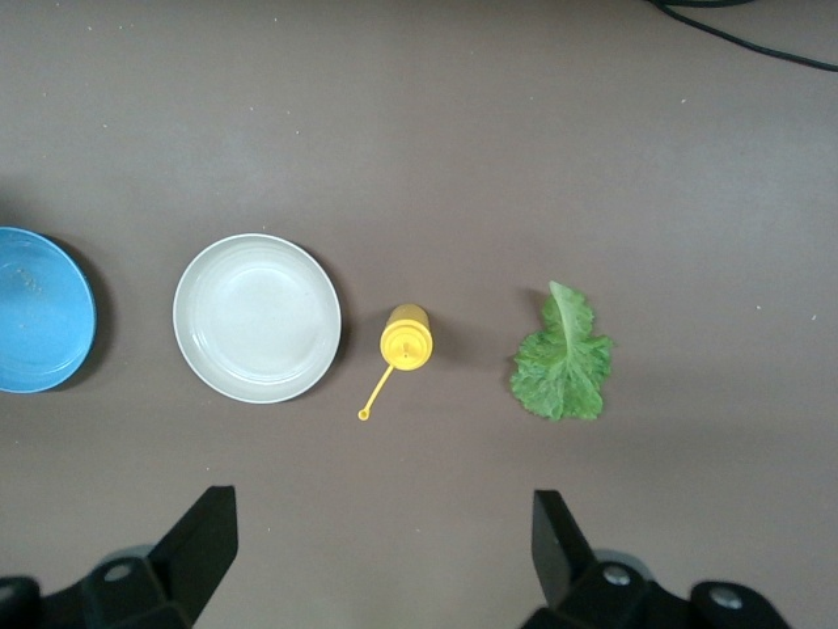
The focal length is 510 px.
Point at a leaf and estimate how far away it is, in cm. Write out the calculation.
Location: (563, 361)
Opposite edges: (551, 418), (578, 291)
Apparent span = sqrt((578 - 551)^2 + (418 - 291)^2) = 130 px
Actual span: about 15.3 cm
Distance from the camera = focal length * actual span / apparent span = 510 * 15.3 / 130 = 60.0 cm
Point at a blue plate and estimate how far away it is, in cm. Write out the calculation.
Location: (47, 308)
Opposite edges: (47, 240), (47, 388)
Apparent span = 388 - 240 = 148 px
Actual span: about 17.9 cm
Distance from the camera = focal length * actual span / apparent span = 510 * 17.9 / 148 = 61.7 cm
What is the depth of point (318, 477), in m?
0.636
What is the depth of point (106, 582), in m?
0.102
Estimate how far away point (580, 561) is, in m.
0.113
